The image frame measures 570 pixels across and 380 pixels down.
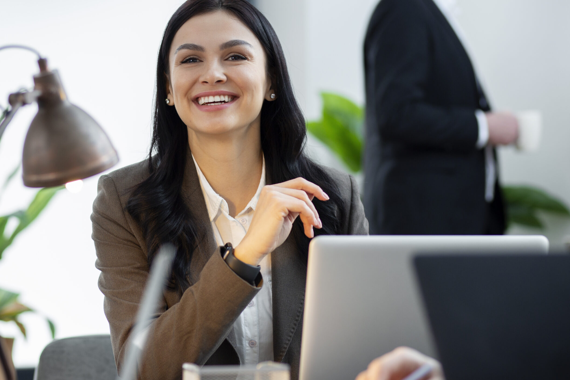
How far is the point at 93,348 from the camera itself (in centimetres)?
150

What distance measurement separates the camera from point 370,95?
2386 mm

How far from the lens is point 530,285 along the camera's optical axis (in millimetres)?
579

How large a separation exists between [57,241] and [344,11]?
2.00 metres

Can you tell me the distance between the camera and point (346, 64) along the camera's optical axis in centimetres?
403

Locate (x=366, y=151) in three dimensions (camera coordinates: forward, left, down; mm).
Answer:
(2514, -286, -136)

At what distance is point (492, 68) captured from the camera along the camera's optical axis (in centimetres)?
368

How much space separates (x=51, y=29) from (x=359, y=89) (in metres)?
1.71

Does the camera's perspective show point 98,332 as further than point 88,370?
Yes

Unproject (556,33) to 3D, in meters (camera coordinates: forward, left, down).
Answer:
(3.28, -1.24, -0.71)

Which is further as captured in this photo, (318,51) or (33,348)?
(318,51)

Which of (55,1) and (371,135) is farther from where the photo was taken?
(55,1)

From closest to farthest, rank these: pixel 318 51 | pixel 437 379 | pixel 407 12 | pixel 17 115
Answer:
pixel 437 379 → pixel 407 12 → pixel 17 115 → pixel 318 51

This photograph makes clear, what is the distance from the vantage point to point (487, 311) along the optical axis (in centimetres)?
58

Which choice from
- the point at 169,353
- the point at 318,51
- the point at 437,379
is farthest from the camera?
the point at 318,51

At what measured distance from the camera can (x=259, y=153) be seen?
1.72 m

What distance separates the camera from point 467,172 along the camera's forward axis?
2.34 metres

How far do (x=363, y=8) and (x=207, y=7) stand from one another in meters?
2.62

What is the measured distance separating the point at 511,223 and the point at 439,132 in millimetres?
1385

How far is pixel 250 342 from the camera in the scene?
1.43 meters

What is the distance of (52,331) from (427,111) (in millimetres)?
1799

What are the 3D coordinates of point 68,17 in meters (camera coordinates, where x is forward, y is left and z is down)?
(3.48, 1.07, -0.85)

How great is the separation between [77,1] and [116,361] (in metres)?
2.62
